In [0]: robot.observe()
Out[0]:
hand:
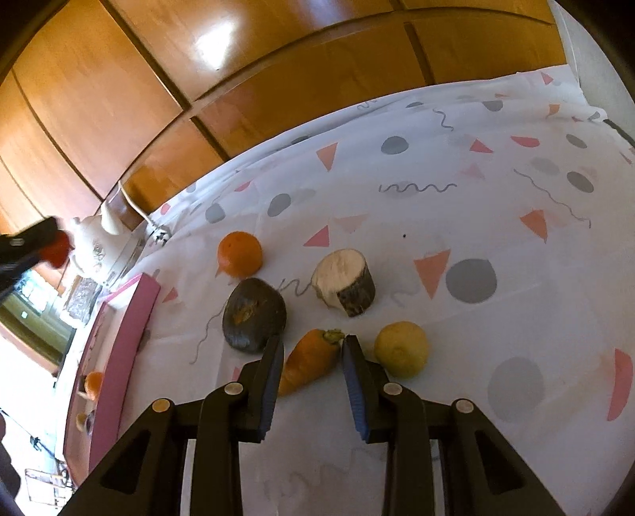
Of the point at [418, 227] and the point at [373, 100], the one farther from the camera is the point at [373, 100].
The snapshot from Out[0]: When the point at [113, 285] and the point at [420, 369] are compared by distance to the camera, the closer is the point at [420, 369].
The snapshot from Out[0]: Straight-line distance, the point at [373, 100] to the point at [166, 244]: 38.5 cm.
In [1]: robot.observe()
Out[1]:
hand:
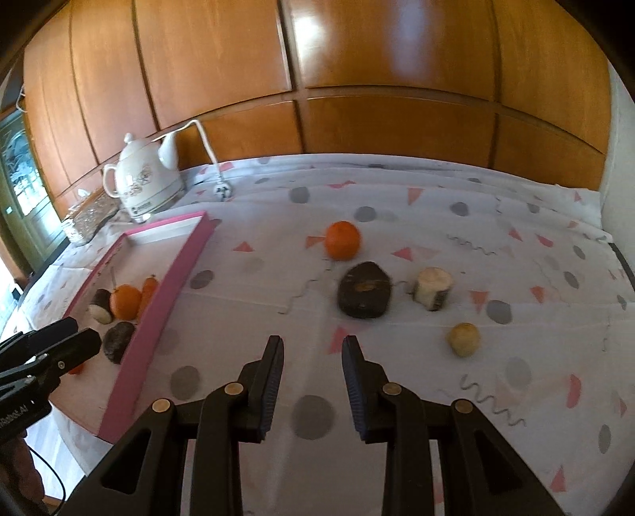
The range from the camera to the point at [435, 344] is 16.6 cm.
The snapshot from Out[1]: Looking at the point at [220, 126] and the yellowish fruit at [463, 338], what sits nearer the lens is the yellowish fruit at [463, 338].
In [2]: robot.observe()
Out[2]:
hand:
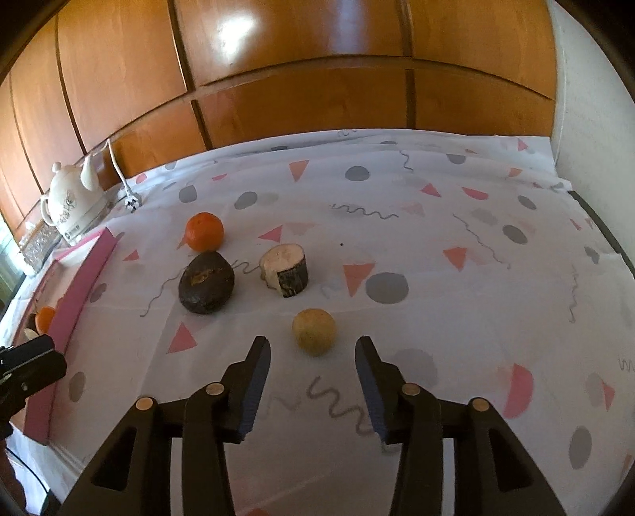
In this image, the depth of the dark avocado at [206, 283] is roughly 16.0 cm.
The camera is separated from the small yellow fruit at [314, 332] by 12.8 cm.
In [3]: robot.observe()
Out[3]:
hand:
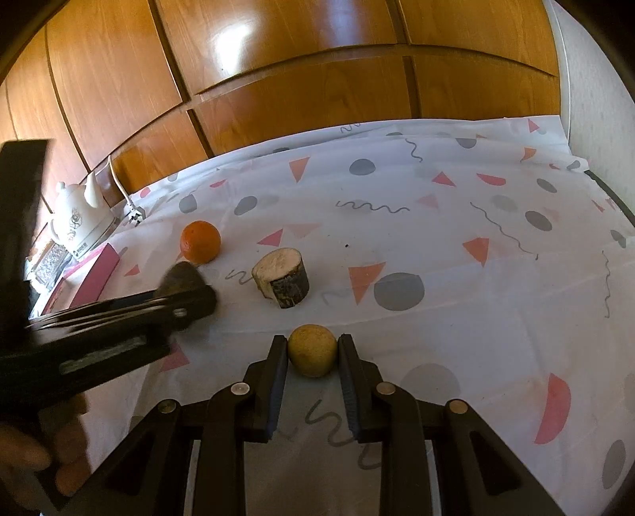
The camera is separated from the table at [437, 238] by 15.8 cm.
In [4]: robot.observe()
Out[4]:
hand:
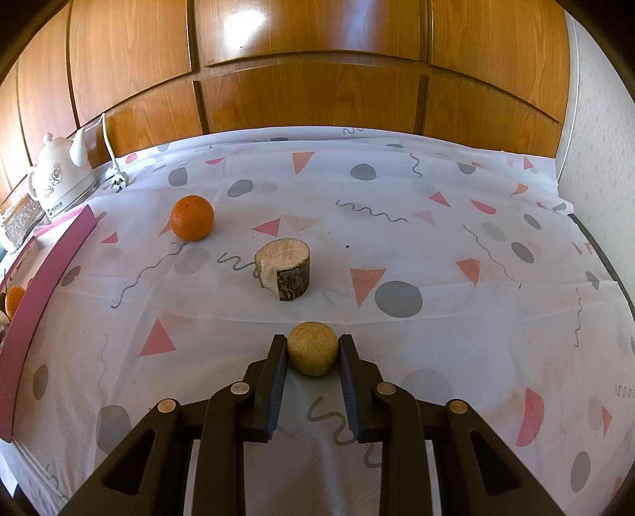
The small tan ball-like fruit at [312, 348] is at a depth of 10.4 cm.
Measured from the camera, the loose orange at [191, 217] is 17.2 cm away.
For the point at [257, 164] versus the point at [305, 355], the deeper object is the point at [257, 164].
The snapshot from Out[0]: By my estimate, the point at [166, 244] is 32.3 cm from the camera.
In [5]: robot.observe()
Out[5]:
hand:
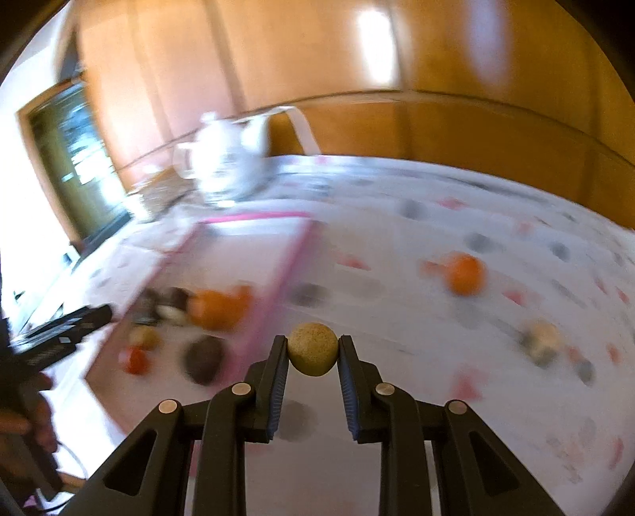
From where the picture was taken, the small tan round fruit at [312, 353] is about 10.3 cm away.
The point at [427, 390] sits 14.7 cm from the camera.
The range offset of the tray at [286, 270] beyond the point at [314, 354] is 12.2 cm.
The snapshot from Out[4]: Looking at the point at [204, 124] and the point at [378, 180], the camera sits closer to the point at [378, 180].
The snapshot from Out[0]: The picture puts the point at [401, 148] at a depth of 21.2 cm.
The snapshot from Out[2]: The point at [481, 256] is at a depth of 16.9 cm.
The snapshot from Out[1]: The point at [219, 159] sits 49.0 cm from the camera.
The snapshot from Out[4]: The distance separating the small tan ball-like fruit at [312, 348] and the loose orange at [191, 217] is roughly 14.1 cm.
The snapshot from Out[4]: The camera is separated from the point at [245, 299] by 14.6 cm.
